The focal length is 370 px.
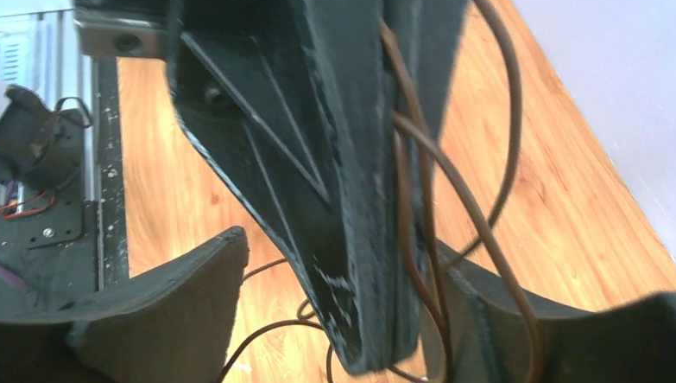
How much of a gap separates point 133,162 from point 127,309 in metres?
0.51

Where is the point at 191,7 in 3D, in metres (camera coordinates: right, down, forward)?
(-0.030, -0.037, 0.074)

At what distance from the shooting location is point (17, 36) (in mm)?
579

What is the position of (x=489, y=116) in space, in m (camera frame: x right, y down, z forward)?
(0.239, -0.119, 0.584)

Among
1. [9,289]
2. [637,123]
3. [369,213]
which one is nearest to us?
[369,213]

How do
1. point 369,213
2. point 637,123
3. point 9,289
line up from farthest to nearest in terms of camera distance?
1. point 637,123
2. point 9,289
3. point 369,213

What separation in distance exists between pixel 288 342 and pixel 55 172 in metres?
0.36

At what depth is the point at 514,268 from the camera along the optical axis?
19.17 inches

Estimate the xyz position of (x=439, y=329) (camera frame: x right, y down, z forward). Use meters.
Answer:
(0.027, 0.036, 0.097)

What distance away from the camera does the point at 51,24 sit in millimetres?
596

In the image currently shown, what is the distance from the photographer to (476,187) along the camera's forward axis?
53.1cm

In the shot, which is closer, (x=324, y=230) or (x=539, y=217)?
(x=324, y=230)

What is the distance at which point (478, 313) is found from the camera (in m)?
0.07

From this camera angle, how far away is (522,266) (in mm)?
488

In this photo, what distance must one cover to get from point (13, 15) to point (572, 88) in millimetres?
914

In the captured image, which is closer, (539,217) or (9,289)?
(9,289)

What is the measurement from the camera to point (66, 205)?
18.63 inches

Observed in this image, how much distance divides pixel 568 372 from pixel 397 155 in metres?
0.04

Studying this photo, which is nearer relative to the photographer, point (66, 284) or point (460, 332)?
point (460, 332)

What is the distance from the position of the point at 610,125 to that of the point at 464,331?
622mm

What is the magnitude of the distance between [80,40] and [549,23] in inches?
28.65

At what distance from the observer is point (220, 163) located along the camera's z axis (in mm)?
89

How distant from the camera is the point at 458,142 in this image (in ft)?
1.84
